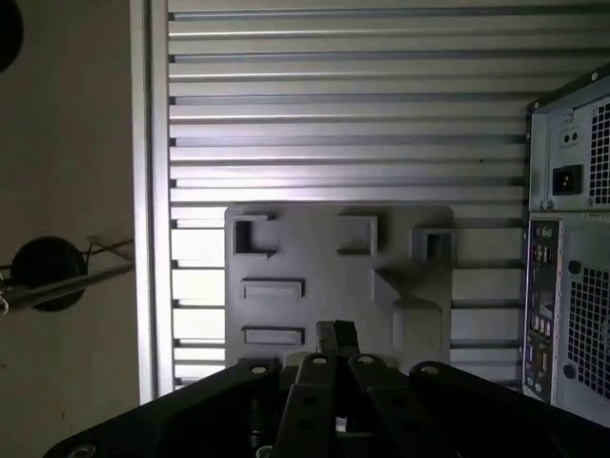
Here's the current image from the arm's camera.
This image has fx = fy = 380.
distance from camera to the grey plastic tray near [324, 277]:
35.8 centimetres
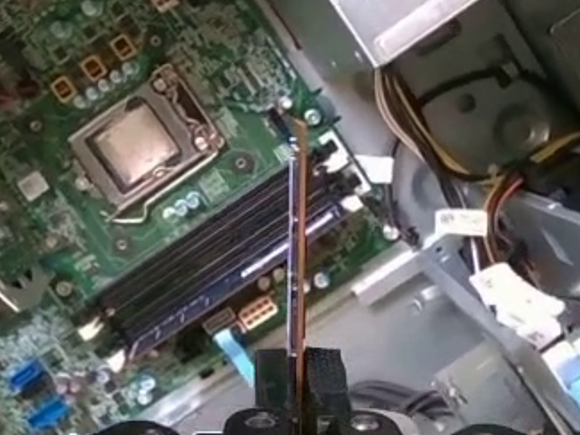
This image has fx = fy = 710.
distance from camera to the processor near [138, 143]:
35.3 centimetres
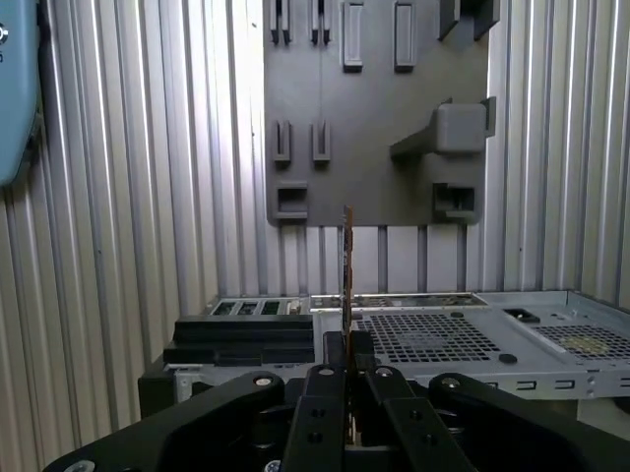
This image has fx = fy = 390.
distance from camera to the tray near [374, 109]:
35.3 centimetres
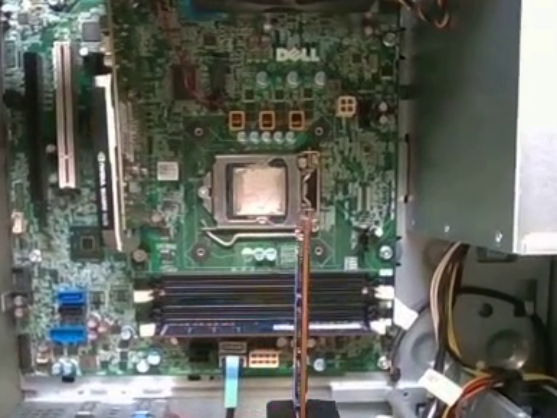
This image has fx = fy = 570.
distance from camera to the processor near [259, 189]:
35.9 centimetres
